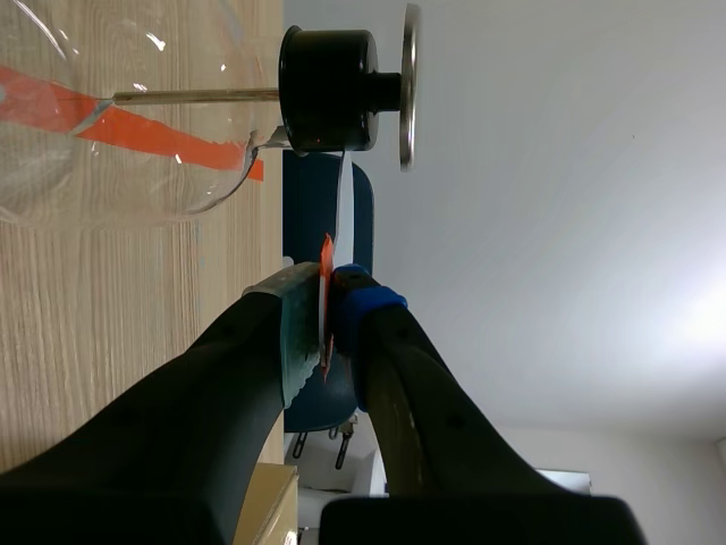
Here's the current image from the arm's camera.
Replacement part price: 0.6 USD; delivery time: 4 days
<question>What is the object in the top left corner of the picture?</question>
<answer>It is a clear, see-through rounded container.</answer>
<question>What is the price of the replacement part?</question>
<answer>0.6 USD</answer>
<question>Estimate the distance from the camera to the point at (117, 370). (in cm) A rough figure will do.</question>
<answer>24 centimeters</answer>
<question>Is the distance from the camera to the point at (3, 225) greater than the distance to the point at (638, 343)? (yes/no)</question>
<answer>No</answer>
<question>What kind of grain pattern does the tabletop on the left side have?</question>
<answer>Wood</answer>
<question>Depth-wise, the point at (667, 60) or the point @ (330, 90): which comes first?</question>
<answer>The point @ (330, 90)</answer>
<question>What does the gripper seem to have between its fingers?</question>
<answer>A thin, flat, pale strip</answer>
<question>The point @ (330, 90) and the point at (135, 271): distance? (in cm) A rough figure will do.</question>
<answer>19 centimeters</answer>
